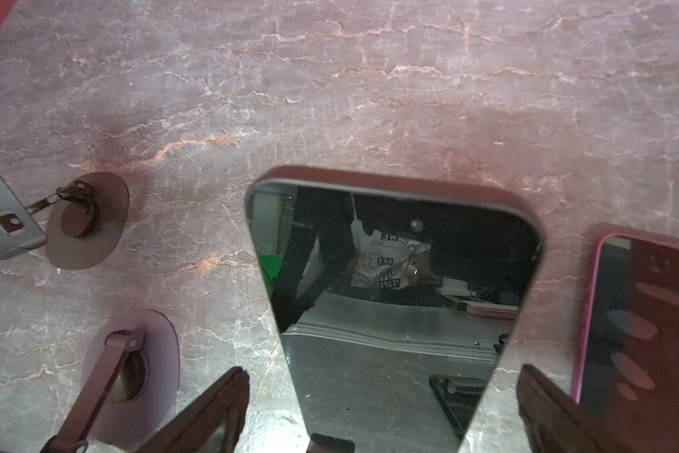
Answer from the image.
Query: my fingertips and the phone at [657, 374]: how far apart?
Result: Approximately 16.1 cm.
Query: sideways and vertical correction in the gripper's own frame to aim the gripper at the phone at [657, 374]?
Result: 15.0 cm to the right; 4.5 cm down.
